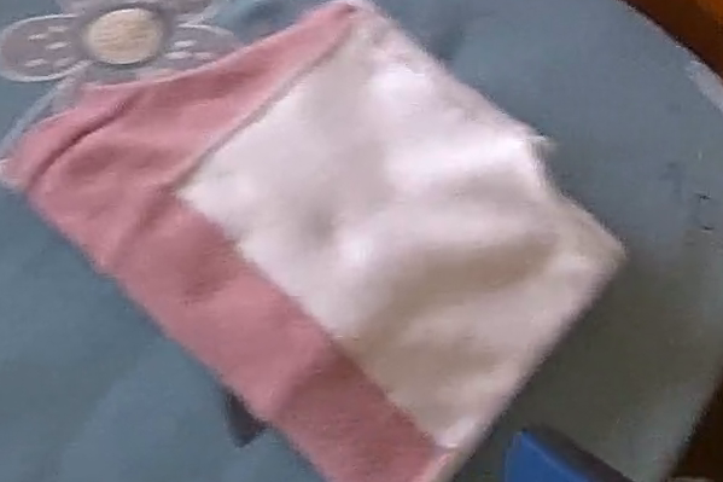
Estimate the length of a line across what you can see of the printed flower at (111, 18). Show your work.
Real size ≈ 14.1 cm
Edge pixels: (4, 29), (218, 9)
Size in the image = √((218 - 4)² + (29 - 9)²) = 215 px
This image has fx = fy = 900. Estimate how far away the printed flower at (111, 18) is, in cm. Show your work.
Depth = focal length × real size / size in the image = 900 × 14.1 / 215 = 59.0 cm
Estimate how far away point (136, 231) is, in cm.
45.9
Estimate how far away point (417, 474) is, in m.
0.434
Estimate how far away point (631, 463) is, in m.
0.481
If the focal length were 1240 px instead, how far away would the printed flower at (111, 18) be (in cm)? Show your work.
Depth = focal length × real size / size in the image = 1240 × 14.1 / 215 = 81.3 cm
